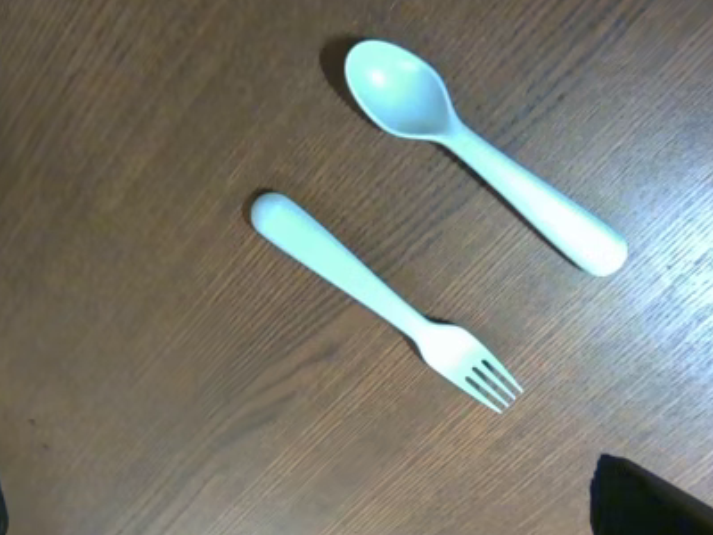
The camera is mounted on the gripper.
camera depth of the spot at pixel (569,405)	31.4 cm
the spot at pixel (118,100) depth value	26.9 cm
depth of the spot at pixel (43,400)	30.7 cm
larger camera distance the spot at pixel (596,500) or the spot at pixel (18,38)	the spot at pixel (18,38)
depth at the spot at pixel (617,79)	27.5 cm
